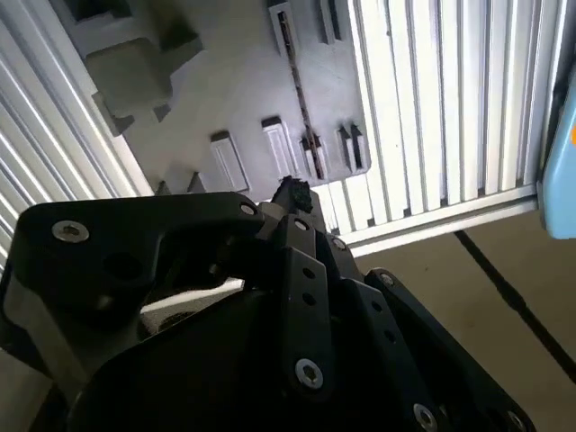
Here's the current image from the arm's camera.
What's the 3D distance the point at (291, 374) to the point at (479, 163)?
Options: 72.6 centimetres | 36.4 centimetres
36.4 centimetres
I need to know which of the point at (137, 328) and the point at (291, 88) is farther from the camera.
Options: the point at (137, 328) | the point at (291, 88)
the point at (291, 88)
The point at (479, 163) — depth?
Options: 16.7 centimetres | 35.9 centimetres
35.9 centimetres
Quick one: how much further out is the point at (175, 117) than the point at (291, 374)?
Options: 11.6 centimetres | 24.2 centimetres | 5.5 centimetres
24.2 centimetres
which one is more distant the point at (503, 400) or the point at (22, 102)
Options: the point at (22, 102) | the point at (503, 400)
the point at (22, 102)
